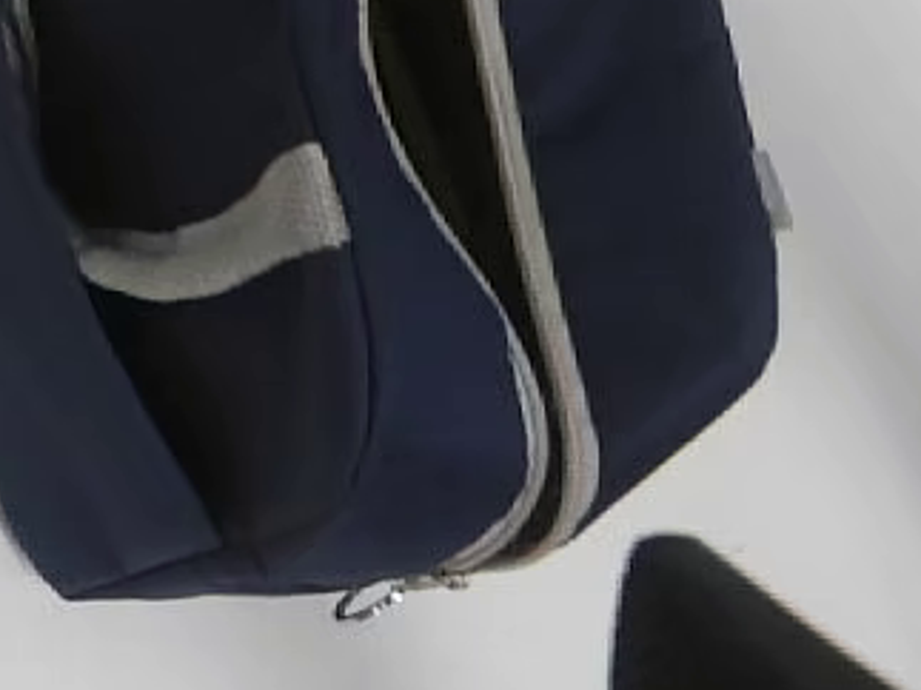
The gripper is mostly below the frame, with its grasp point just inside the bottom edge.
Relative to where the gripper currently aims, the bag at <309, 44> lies 0.4 cm right and 2.7 cm up.
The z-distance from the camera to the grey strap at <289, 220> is 27.1 cm.
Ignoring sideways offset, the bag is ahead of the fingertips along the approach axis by 16.1 cm.
